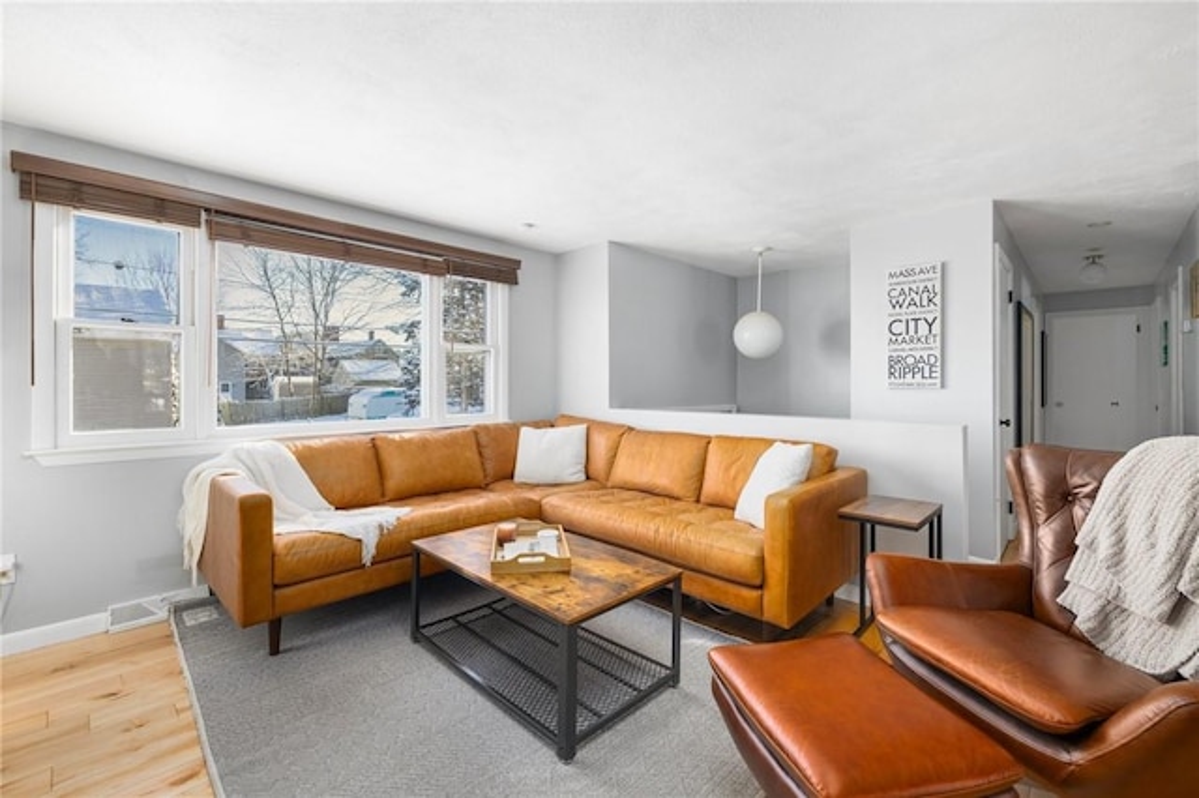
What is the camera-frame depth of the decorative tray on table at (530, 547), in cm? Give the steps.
Opposite edges: (491, 552), (569, 549)
Actual size across the line of sight ~ 31.8 cm
Size in pixels = sqrt((569 - 491)**2 + (552 - 549)**2) = 78 px
Focal length ~ 540 px
Distance from the camera = focal length * actual size / size in pixels = 540 * 31.8 / 78 = 220.2 cm
